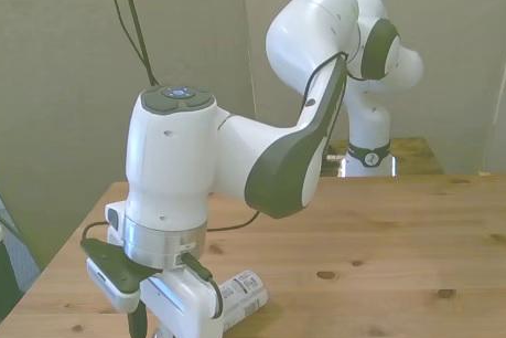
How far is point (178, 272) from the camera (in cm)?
45.6
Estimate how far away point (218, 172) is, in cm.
47.6
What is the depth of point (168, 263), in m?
0.452
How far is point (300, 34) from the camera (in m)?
0.576
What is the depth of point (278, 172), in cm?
45.0
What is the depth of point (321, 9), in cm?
60.2
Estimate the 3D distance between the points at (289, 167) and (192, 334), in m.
0.199
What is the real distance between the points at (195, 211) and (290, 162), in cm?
11.0
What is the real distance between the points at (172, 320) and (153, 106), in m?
0.226
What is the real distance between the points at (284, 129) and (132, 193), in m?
0.177
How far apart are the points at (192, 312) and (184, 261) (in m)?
0.054
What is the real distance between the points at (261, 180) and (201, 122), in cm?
9.0
